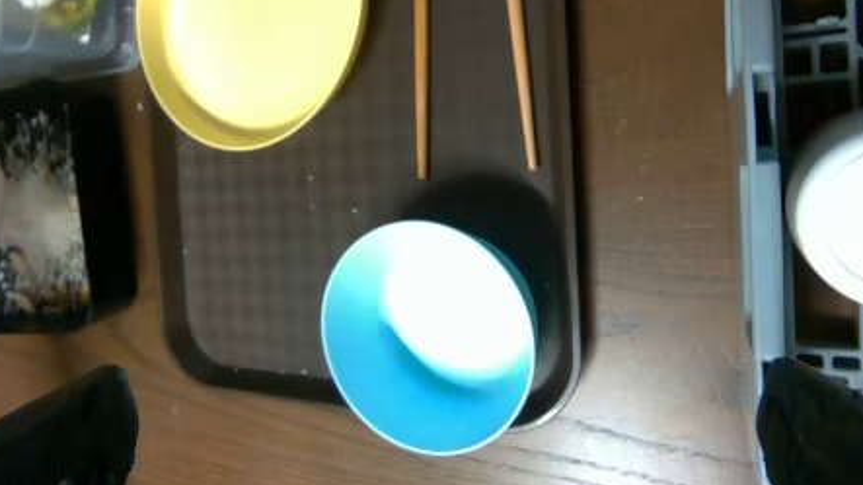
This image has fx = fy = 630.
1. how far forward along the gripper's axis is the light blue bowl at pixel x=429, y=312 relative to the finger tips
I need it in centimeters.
Roughly 23.0 cm.
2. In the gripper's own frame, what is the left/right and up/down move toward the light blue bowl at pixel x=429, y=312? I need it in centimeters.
0.4 cm left / 14.6 cm down.
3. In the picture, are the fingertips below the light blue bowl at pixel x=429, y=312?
Yes.
